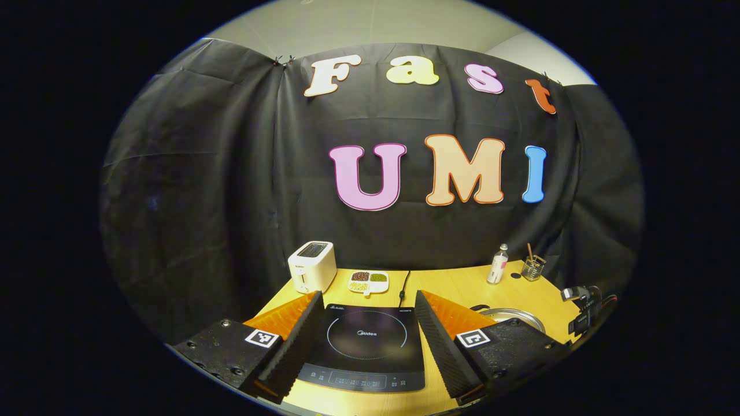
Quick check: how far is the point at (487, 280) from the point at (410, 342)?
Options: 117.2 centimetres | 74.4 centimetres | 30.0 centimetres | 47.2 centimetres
47.2 centimetres

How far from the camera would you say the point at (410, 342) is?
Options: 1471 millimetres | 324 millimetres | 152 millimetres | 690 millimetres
324 millimetres

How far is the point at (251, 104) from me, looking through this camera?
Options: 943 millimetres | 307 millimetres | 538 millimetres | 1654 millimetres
538 millimetres

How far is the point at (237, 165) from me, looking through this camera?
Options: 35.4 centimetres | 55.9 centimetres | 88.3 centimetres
55.9 centimetres

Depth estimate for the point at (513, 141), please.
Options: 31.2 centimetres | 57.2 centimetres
57.2 centimetres

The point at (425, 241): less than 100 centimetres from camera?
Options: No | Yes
Yes

